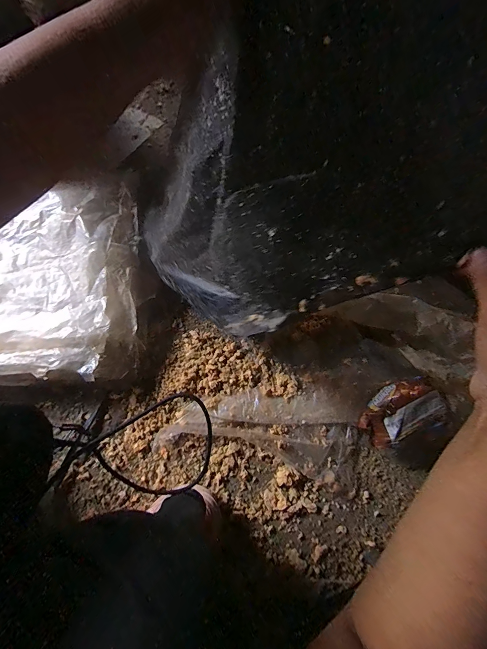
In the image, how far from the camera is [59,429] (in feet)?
1.828

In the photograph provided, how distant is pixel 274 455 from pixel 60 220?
1.870 ft

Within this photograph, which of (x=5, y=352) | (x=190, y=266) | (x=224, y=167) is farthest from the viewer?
(x=5, y=352)

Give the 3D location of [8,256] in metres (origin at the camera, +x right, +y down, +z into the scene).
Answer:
(-0.433, -0.126, 0.570)

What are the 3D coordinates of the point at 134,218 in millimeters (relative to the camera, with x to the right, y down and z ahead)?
(-209, -204, 593)

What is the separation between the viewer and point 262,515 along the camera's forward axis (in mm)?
518

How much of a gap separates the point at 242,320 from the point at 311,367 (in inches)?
9.17

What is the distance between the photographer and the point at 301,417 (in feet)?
1.817

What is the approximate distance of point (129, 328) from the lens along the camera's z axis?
0.557 metres

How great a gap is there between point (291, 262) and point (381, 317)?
34.8cm

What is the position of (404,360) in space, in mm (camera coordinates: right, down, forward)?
(299, 66, 574)

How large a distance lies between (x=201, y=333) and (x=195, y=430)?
7.05 inches

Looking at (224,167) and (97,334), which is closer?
(224,167)

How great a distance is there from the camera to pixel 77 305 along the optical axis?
545 millimetres

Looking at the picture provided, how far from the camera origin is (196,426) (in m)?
0.543

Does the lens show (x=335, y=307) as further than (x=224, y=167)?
Yes

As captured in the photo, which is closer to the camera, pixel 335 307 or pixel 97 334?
pixel 97 334

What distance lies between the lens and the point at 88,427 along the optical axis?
1.827ft

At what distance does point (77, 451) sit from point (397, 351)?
2.006ft

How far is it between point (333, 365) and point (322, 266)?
1.052 ft

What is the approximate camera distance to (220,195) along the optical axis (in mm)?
325

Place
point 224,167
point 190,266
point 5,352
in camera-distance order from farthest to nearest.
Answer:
1. point 5,352
2. point 190,266
3. point 224,167

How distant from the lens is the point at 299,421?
0.552 meters
